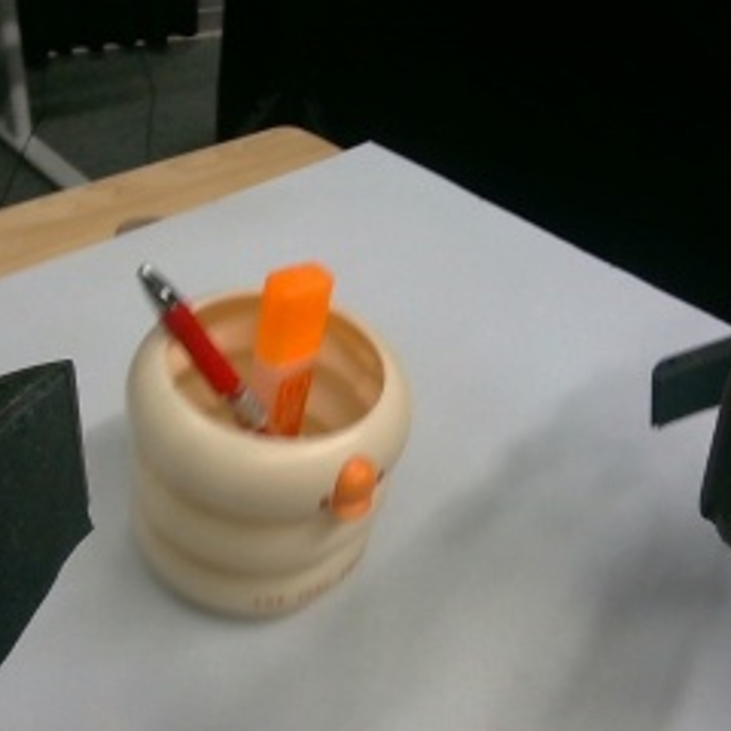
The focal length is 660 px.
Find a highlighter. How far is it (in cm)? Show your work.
Location: (296, 284)
Edge pixels: (257, 342), (314, 352)
Size in the image = √((314 - 257)² + (352 - 342)²) = 58 px
Physical size ≈ 2.2 cm
Depth = focal length × physical size / size in the image = 660 × 2.2 / 58 = 25.0 cm
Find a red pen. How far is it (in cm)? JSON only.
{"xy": [181, 324], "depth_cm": 22.7}
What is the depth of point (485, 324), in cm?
44.7
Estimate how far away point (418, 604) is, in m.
0.285
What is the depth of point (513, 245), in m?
0.535
